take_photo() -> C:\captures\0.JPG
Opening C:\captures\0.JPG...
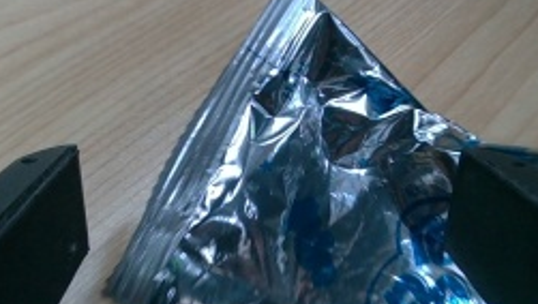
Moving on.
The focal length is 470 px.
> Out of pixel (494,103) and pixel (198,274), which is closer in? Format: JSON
{"answer": "pixel (198,274)"}
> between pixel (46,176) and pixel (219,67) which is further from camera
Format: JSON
{"answer": "pixel (219,67)"}
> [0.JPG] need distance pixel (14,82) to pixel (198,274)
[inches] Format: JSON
{"answer_in": 3.5}
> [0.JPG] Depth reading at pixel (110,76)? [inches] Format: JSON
{"answer_in": 5.5}
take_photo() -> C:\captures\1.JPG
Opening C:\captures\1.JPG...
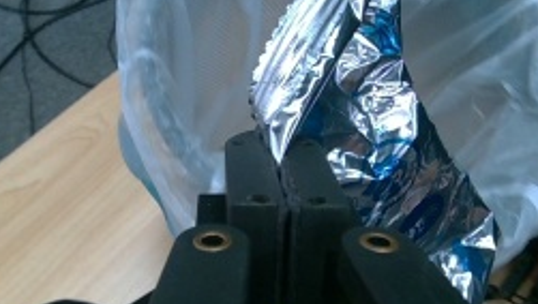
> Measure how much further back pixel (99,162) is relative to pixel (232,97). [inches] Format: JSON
{"answer_in": 2.7}
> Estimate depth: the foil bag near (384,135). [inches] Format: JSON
{"answer_in": 5.2}
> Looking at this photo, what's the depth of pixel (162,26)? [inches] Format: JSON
{"answer_in": 10.0}
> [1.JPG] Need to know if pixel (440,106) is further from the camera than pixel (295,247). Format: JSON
{"answer": true}
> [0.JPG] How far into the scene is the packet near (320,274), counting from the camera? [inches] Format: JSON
{"answer_in": 3.9}
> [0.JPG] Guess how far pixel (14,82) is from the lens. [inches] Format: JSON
{"answer_in": 5.3}
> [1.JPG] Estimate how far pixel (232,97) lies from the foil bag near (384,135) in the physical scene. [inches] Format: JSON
{"answer_in": 12.0}
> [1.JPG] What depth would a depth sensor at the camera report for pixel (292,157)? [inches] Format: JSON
{"answer_in": 4.2}
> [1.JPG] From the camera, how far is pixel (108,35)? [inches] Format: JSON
{"answer_in": 53.5}
